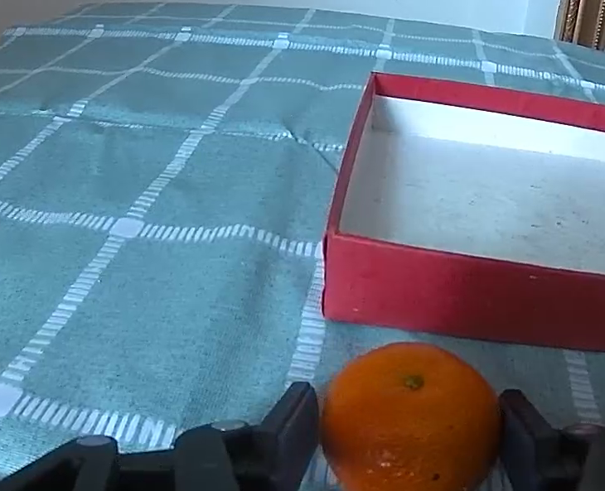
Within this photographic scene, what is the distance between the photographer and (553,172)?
12.31 inches

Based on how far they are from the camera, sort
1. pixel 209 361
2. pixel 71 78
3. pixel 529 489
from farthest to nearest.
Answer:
pixel 71 78, pixel 209 361, pixel 529 489

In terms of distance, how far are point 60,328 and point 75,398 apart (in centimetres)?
3.5

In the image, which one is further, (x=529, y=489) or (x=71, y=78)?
(x=71, y=78)

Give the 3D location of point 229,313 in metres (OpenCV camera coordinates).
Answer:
(-0.025, 0.023, 0.209)

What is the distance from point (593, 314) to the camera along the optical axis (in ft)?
0.602

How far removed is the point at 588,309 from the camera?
0.600 feet

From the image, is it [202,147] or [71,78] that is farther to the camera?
[71,78]

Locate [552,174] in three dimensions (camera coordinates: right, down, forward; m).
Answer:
(0.134, -0.039, 0.313)

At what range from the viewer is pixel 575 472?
0.308ft

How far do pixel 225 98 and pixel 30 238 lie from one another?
7.26 inches

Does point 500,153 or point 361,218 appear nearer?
point 361,218

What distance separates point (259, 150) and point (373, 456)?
22.1 cm

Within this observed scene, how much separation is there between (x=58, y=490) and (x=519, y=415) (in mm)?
90

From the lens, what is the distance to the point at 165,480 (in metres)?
0.094

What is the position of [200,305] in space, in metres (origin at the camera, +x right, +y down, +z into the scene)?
(-0.035, 0.021, 0.212)

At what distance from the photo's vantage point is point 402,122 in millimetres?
347

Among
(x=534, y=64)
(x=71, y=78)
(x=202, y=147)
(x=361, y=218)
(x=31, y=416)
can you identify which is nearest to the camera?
(x=31, y=416)

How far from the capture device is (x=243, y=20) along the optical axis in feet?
2.001

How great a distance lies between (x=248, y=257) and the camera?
23.7 cm

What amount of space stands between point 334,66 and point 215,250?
26.9 cm

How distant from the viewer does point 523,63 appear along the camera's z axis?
1.733 feet

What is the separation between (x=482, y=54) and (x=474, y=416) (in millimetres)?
491
